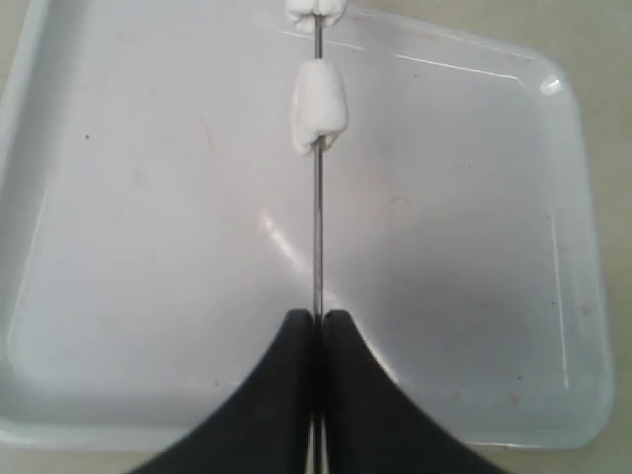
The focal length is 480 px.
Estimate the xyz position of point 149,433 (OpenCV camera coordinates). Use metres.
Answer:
(-0.053, 0.071, 0.159)

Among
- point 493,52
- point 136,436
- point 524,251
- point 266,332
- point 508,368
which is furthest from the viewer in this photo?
point 493,52

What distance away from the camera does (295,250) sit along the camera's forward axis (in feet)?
0.654

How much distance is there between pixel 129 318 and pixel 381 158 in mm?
127

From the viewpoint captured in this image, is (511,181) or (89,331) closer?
(89,331)

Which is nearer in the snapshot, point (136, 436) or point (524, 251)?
point (136, 436)

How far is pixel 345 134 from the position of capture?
222 mm

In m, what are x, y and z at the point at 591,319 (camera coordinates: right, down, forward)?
(0.129, 0.049, 0.229)

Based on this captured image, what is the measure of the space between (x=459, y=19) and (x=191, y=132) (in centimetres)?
16.2

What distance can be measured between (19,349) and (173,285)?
5.2 cm

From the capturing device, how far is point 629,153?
278 millimetres

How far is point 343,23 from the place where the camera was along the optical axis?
241 millimetres

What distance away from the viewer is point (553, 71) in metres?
0.273

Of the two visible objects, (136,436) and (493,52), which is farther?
(493,52)

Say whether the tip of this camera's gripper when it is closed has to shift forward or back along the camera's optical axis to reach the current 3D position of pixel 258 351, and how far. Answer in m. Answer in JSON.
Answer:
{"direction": "forward", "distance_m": 0.064}

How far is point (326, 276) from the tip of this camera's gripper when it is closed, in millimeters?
81

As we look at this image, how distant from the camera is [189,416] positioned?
0.548ft

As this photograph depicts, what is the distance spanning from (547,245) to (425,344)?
85 mm

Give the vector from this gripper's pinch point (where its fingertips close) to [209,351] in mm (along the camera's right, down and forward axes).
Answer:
(-40, 18, 58)

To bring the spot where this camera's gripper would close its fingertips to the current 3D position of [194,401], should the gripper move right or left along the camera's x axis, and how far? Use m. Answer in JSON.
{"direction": "left", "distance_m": 0.044}

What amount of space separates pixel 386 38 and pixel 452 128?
57 millimetres

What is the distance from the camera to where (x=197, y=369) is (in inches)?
6.88

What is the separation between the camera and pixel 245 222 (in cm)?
19.6

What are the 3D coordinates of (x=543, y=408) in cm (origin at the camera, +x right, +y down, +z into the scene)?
(9.9, 8.3, 21.1)

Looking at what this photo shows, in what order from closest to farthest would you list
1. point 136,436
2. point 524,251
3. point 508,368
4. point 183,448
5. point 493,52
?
point 183,448
point 136,436
point 508,368
point 524,251
point 493,52

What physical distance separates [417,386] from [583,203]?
0.130 m

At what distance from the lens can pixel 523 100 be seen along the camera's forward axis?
26.5 cm
